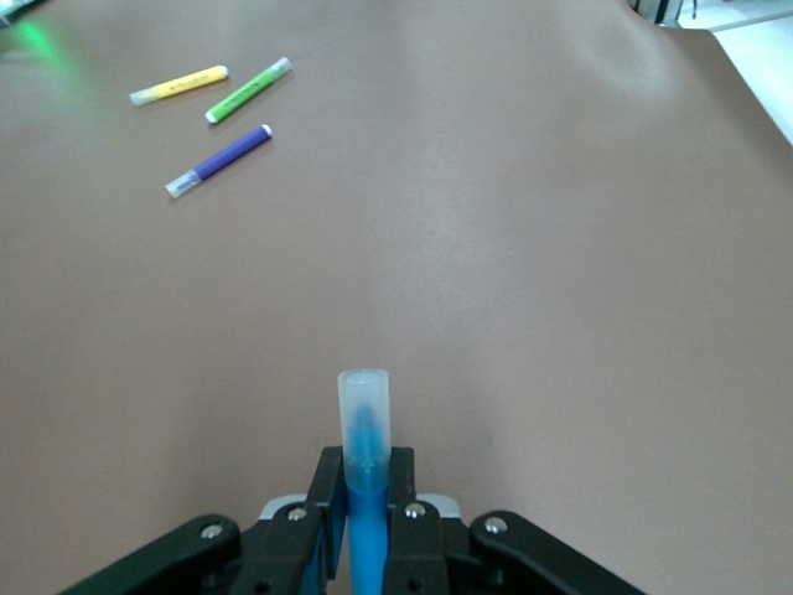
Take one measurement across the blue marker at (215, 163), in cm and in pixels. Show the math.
Physical span ~ 12.9 cm
Edges: (170, 192), (269, 129)
Span in the image = sqrt((269 - 170)**2 + (192 - 129)**2) = 117 px
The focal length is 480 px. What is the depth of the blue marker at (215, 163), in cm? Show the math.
Distance from the camera = focal length * physical span / span in the image = 480 * 12.9 / 117 = 52.9 cm
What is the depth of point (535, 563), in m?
0.096
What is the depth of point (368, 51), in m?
0.613
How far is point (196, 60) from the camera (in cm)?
67.5
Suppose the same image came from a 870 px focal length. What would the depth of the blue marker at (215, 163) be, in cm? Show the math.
Distance from the camera = focal length * physical span / span in the image = 870 * 12.9 / 117 = 95.9 cm
